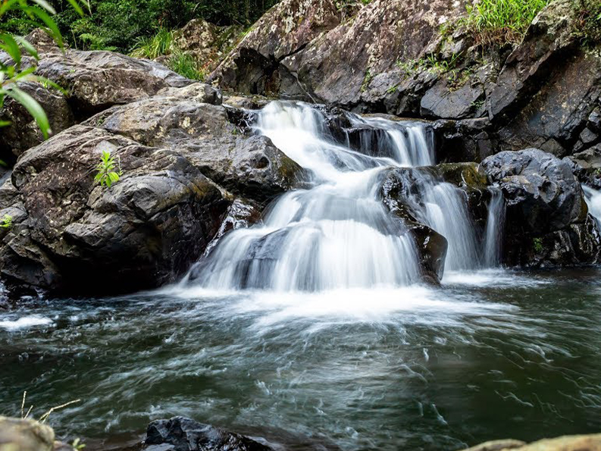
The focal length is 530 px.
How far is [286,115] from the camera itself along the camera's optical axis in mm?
11595

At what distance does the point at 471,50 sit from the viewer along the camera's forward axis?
39.6 feet

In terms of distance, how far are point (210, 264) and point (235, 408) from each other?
13.7 feet

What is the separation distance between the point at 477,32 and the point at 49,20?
39.8 ft

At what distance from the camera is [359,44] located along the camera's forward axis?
46.9 feet

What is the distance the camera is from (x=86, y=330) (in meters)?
5.79

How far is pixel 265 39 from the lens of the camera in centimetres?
1590

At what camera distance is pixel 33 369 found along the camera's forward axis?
4.65 metres

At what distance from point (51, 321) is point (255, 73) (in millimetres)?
11554

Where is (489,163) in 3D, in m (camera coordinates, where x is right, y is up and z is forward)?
(3.37, 1.11, 9.36)

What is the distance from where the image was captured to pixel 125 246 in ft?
23.6

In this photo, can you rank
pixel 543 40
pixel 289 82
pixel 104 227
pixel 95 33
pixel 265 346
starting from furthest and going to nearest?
pixel 95 33 → pixel 289 82 → pixel 543 40 → pixel 104 227 → pixel 265 346

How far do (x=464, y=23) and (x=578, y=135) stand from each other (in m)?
4.02

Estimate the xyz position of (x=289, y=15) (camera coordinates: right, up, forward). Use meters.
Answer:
(-0.33, 6.24, 15.81)

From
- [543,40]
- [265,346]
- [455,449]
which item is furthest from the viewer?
[543,40]

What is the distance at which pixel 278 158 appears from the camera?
29.7 ft

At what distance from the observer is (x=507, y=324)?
540 centimetres

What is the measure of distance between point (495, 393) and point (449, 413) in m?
0.51

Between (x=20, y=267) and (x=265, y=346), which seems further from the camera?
(x=20, y=267)

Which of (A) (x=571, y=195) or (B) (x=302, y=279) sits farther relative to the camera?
(A) (x=571, y=195)

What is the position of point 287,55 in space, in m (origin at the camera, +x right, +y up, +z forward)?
(-0.36, 4.93, 15.48)

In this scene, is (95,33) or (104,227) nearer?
(104,227)

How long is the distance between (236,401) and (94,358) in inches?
70.1
